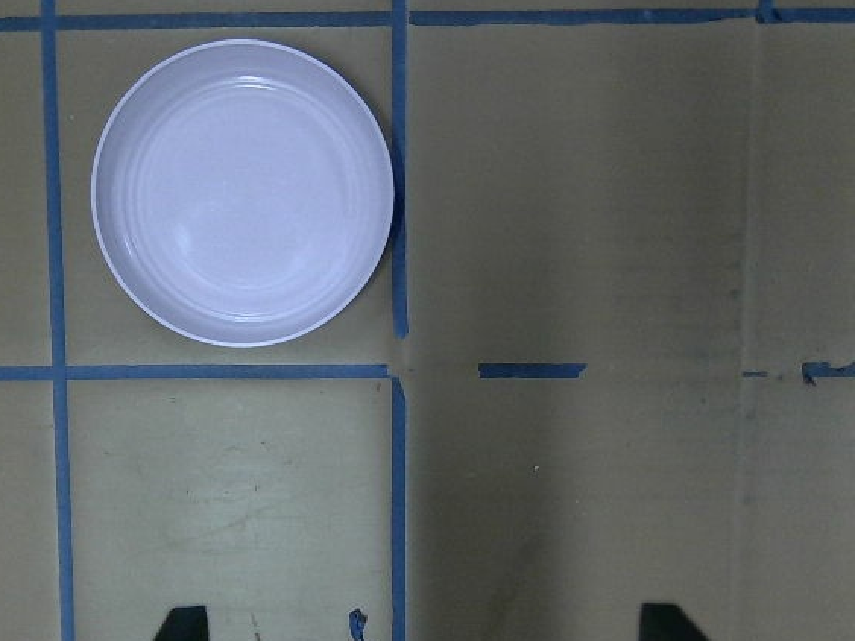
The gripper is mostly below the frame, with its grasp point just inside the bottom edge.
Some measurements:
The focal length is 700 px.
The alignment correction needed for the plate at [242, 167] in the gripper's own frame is 10.3 centimetres left and 15.4 centimetres up.
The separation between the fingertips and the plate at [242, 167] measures 38.7 centimetres.
